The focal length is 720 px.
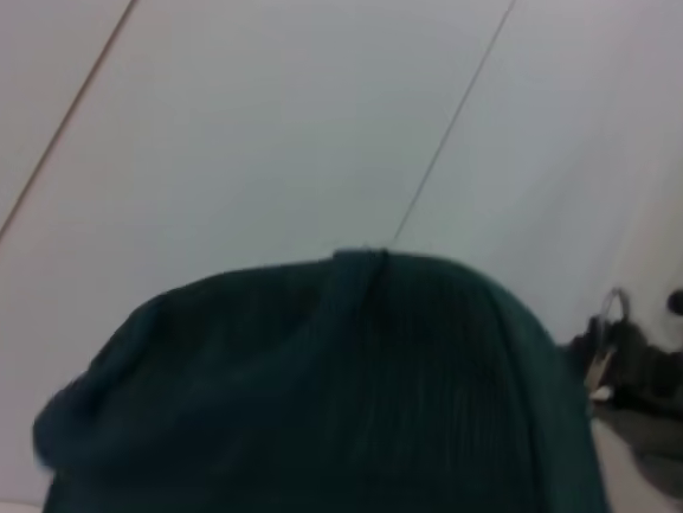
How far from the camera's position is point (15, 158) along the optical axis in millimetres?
425

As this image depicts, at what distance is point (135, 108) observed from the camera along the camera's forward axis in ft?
1.542

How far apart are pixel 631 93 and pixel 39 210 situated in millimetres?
931

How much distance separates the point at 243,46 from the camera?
52.0 cm

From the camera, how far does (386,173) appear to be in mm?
693

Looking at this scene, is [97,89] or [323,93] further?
[323,93]

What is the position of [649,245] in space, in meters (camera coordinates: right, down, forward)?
(0.597, -0.021, 1.403)

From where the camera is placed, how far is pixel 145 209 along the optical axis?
19.59 inches

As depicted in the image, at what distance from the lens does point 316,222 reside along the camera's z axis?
2.090ft

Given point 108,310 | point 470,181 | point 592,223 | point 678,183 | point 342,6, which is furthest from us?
point 678,183

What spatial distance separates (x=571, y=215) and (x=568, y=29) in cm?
28.8

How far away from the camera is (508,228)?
0.924 metres

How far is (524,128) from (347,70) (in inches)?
13.65

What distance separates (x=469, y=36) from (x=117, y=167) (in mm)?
411

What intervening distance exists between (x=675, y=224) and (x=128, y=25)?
1319 millimetres

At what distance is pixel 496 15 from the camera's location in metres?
0.758

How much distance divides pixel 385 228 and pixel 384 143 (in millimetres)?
88

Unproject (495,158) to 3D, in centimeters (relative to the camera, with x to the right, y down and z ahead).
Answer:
(18.0, -11.5, 84.6)

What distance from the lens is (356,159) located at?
0.652m

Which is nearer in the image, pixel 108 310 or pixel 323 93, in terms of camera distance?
pixel 108 310

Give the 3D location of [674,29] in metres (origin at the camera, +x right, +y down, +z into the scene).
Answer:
(0.525, -0.359, 1.146)

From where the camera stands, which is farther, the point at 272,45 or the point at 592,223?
the point at 592,223

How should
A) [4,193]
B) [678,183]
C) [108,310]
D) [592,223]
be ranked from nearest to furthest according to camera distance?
[4,193], [108,310], [592,223], [678,183]
